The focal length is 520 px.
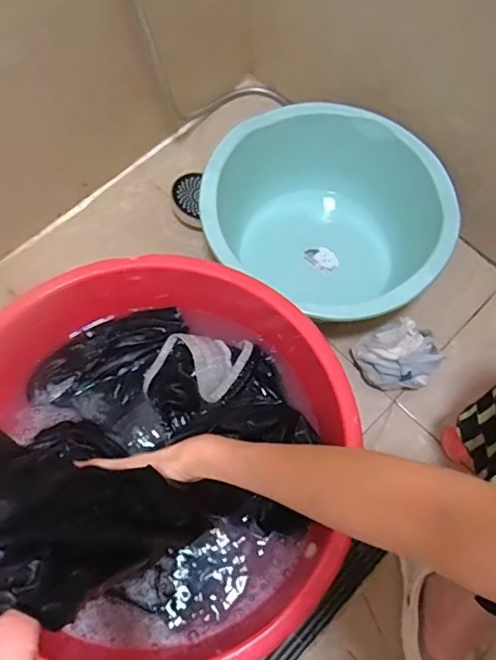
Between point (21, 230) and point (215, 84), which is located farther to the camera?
point (215, 84)

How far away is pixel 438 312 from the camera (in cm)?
94.7

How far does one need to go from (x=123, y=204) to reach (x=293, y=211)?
0.312 meters

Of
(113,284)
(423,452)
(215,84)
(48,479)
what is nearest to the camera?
(48,479)

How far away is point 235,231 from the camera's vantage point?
89.6 cm

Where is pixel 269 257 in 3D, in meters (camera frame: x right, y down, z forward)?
(0.038, -0.127, 0.918)

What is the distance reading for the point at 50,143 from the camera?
2.807 ft

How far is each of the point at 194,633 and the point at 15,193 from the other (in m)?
0.713

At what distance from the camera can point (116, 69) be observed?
83.0 centimetres

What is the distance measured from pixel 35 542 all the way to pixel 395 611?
1.931ft

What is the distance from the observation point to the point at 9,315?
26.13 inches

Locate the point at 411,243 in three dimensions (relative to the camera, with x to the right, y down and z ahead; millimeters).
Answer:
(268, -141, 861)

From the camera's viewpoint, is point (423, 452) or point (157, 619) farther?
point (423, 452)

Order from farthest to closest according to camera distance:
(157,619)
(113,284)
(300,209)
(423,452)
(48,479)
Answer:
1. (300,209)
2. (423,452)
3. (113,284)
4. (157,619)
5. (48,479)

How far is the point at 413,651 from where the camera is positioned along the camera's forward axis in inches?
26.05

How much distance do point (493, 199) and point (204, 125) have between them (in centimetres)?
54.9

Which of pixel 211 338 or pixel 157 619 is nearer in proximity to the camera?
pixel 157 619

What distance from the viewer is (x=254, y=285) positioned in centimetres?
68.3

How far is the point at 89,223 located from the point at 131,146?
159 mm

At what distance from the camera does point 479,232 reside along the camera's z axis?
905mm

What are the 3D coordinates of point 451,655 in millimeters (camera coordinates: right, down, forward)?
(257, 412, 644)

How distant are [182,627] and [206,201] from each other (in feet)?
1.867

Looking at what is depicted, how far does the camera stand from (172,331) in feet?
2.515
